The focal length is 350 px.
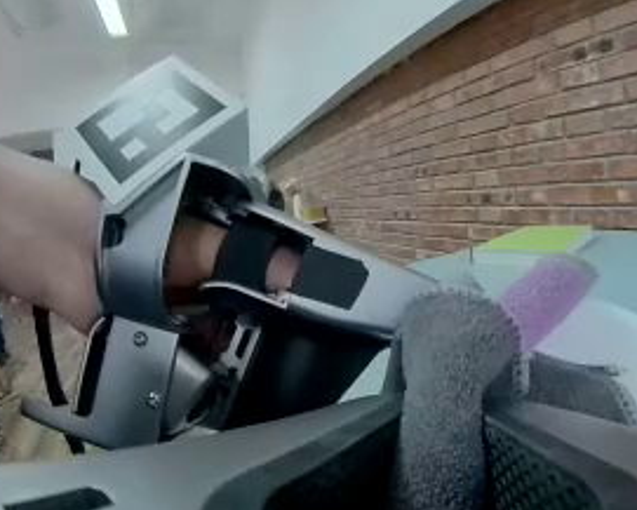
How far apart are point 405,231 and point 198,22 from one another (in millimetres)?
4106

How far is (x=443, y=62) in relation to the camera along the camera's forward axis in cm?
110.6

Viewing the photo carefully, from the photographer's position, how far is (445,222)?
127.9cm

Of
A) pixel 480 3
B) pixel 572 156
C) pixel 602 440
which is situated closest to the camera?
pixel 602 440

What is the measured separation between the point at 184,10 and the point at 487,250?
15.016 ft

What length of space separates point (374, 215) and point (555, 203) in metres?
1.159

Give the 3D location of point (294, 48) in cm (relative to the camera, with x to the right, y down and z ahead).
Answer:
(-23.5, -142.8, 231.8)

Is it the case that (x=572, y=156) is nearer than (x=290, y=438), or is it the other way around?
(x=290, y=438)

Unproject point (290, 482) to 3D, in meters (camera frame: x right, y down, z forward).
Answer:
(-0.008, 0.044, 0.066)

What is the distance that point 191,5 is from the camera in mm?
3592

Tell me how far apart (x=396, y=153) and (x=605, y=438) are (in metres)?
1.595

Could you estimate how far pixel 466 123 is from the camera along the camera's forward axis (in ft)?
3.462

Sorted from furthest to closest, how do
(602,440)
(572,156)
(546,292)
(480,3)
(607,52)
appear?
(480,3) → (572,156) → (607,52) → (546,292) → (602,440)

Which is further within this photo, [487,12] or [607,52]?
[487,12]

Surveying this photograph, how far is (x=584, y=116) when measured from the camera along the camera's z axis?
0.633 metres

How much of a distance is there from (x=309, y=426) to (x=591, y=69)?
92.2 cm

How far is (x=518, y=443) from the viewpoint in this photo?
6.6 centimetres

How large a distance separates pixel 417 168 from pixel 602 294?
1156 millimetres

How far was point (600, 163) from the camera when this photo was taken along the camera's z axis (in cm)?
61.8

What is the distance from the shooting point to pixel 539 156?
79.4 cm

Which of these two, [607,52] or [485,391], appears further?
[607,52]

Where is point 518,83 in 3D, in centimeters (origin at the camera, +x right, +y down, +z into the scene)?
(53.5, -49.1, 80.6)

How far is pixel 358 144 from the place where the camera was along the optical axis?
6.333ft
